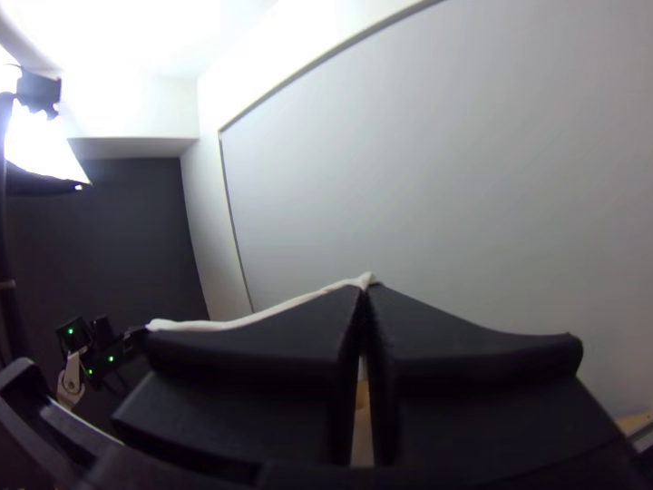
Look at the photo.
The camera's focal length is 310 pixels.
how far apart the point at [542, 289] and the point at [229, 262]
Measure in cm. My estimate is 137.3 centimetres.
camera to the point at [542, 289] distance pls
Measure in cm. Its depth is about 63.7 centimetres.
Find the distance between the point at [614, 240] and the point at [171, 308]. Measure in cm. Straight line: 208.0 centimetres.
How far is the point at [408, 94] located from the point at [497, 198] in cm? The distance is about 37.8 centimetres.
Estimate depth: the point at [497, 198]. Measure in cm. About 67.7 centimetres from the camera.
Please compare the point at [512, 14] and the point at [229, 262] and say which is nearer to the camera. The point at [512, 14], by the look of it.
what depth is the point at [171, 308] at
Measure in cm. That's 173.4 centimetres.
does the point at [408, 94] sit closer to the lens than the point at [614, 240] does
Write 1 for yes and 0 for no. 0
